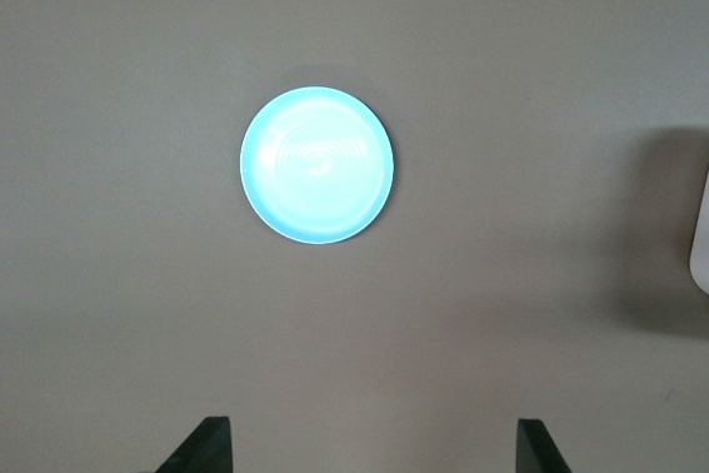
Check whether the width of the blue plate @ (x=315, y=165) is under 0.08 m. Return JSON. -> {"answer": false}
how far away is the blue plate @ (x=315, y=165) from the camera in this shot
In m, please. Return JSON. -> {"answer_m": 0.59}
